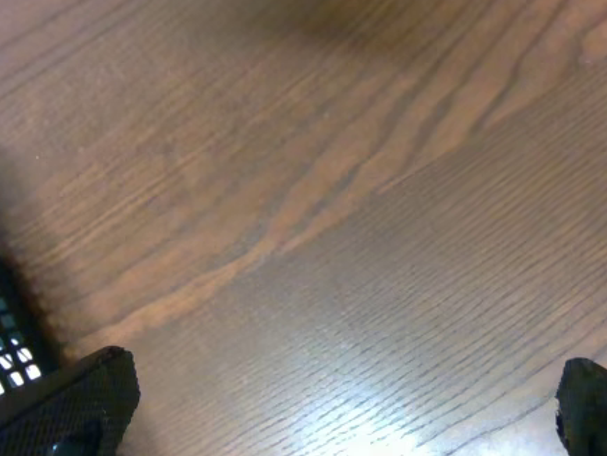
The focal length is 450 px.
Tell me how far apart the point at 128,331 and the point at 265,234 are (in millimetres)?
116

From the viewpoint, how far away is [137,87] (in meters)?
0.31

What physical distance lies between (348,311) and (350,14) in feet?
0.62

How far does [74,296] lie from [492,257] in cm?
28.1

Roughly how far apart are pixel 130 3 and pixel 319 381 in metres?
0.28

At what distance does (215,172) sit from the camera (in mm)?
304

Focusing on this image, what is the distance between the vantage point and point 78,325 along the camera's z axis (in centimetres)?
32.6

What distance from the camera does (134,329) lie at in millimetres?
319

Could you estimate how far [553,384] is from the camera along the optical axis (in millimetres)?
267

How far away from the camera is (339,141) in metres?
0.29

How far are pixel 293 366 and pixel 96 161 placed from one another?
0.629ft

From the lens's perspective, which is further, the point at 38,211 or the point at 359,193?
the point at 38,211

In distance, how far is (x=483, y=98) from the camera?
0.883 ft

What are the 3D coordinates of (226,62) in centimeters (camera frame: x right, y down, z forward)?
(-5.0, -10.9, 30.0)

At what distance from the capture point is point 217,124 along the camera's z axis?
30.2 cm

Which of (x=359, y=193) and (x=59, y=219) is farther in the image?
(x=59, y=219)

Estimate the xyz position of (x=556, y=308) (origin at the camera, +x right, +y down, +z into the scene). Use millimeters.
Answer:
(156, 50, 265)

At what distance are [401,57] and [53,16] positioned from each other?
240 millimetres

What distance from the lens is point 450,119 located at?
0.27m

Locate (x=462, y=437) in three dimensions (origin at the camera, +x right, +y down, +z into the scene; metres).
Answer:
(0.101, 0.133, 0.279)

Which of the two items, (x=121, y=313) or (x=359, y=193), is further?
(x=121, y=313)
